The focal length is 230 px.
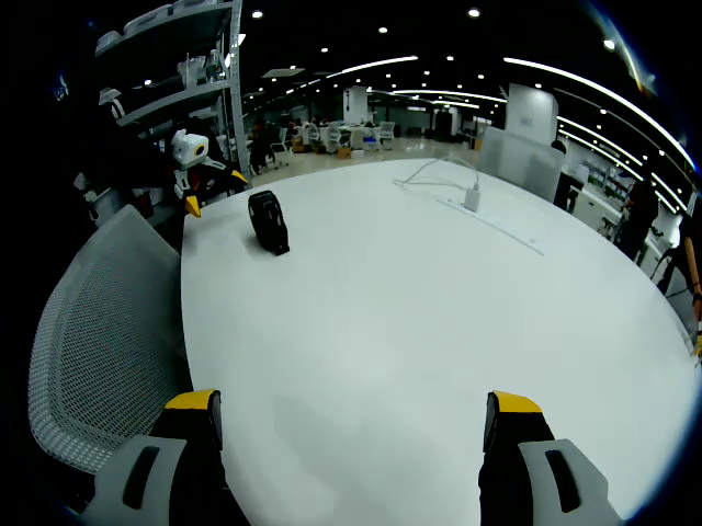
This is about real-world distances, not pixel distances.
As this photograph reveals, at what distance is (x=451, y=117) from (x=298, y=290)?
6016 millimetres

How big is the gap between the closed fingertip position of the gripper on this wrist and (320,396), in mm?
71

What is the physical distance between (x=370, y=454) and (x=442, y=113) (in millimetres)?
6192

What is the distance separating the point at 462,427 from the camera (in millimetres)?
148

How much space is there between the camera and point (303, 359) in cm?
20.3

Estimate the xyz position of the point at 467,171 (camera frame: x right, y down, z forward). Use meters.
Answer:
(0.492, -0.466, 0.846)

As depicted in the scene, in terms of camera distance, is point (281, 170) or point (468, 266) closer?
point (468, 266)

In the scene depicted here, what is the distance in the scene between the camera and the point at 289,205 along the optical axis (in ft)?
1.56

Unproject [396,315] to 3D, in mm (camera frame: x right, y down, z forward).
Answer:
(45, 40, 248)

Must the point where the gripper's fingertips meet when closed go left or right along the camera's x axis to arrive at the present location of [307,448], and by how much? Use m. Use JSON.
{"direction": "left", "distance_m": 0.040}

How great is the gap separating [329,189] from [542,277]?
0.52 m

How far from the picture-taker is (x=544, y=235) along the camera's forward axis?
427 mm

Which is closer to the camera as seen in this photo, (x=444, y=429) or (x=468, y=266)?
(x=444, y=429)

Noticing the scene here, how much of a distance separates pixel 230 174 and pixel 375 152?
4.18 metres

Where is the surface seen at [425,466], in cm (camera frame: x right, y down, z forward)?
(5.3, 14.2, 12.7)

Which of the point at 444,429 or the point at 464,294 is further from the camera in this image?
the point at 464,294

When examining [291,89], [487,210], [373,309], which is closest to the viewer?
[373,309]

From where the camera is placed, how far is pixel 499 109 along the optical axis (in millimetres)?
3127

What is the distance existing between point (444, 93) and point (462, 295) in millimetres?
6062

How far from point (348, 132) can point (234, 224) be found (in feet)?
13.63

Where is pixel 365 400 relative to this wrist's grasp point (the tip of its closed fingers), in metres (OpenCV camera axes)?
(0.005, 0.040, 0.048)

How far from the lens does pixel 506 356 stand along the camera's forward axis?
0.653 feet

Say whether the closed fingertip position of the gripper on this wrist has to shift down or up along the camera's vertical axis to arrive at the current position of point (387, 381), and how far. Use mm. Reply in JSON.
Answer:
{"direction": "down", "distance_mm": 28}

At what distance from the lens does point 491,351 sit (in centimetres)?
20.6

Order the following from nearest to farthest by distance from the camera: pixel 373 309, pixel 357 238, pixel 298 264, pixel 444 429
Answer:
1. pixel 444 429
2. pixel 373 309
3. pixel 298 264
4. pixel 357 238

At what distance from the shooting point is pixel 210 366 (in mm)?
186

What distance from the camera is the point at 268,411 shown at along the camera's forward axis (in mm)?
161
